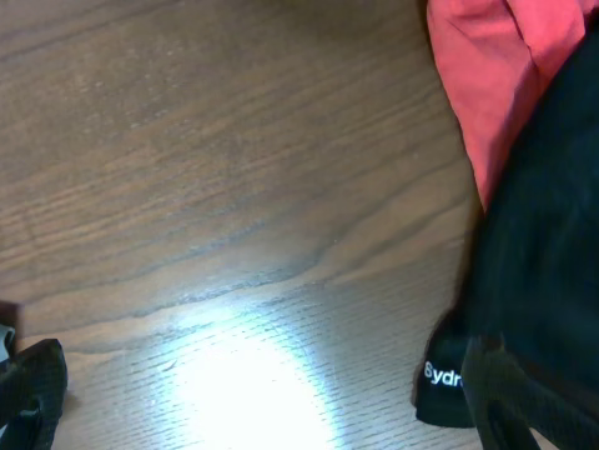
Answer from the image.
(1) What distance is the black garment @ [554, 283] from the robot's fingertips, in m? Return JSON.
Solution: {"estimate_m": 0.219}
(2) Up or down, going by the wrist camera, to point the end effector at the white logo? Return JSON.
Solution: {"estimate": "down"}
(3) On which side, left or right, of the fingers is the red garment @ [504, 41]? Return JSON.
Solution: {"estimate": "right"}
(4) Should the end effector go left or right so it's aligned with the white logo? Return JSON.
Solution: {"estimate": "right"}
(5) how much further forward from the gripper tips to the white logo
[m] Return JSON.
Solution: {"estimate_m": 0.117}
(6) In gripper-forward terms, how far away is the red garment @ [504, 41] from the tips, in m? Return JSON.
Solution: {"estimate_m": 0.173}
